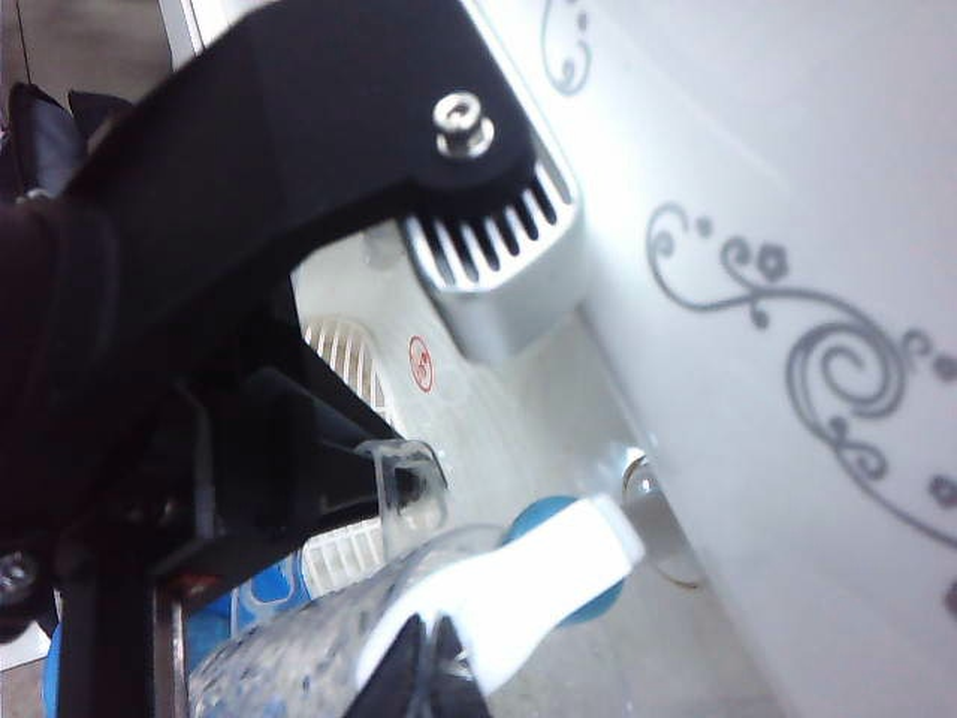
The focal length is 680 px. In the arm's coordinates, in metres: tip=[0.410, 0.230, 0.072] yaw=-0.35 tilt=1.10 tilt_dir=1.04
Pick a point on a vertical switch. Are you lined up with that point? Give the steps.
Vertical switch: pixel (515, 591)
Spot straight below the gripper: (362, 656)
Gap right in the picture ≈ 0.016 m
Gap up in the picture ≈ 0.006 m
Picture right, in the arm's axes = (cos(yaw), sin(yaw)) = (cos(-0.35), sin(-0.35)) = (0.939, -0.343)
Picture up, in the arm's axes = (-sin(yaw), cos(yaw)) = (0.343, 0.939)
Move = gap right × picture right + gap up × picture up = 0.016 × (0.939, -0.343) + 0.006 × (0.343, 0.939) = (0.017, 0.000) m
Goal = tip + move = (0.410, 0.230) + (0.017, 0.000) = (0.427, 0.230) m
Distance to move = √(0.017² + 0.000²) = 0.017 m
Lined up (within 0.02 m)? 0.017 < 0.02, so yes
